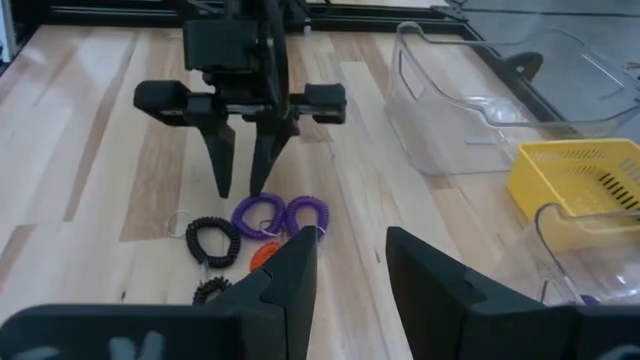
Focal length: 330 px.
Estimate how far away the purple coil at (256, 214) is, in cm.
31.0
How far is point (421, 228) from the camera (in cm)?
32.3
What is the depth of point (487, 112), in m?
0.465
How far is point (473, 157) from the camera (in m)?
0.399
